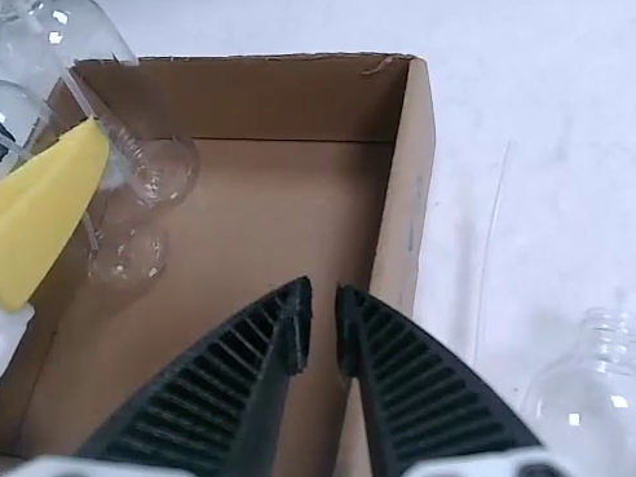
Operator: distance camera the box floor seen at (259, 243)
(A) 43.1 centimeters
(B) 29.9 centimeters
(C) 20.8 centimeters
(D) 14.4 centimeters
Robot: B
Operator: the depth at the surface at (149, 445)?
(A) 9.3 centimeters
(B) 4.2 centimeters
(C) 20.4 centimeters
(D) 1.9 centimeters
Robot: A
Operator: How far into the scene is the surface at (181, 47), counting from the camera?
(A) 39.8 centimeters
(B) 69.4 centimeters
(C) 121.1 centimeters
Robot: A
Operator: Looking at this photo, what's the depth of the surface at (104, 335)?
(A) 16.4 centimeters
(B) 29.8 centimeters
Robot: B
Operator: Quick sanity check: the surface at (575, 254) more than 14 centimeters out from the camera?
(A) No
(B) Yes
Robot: B
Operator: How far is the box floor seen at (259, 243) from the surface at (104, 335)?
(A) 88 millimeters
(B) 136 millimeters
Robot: A
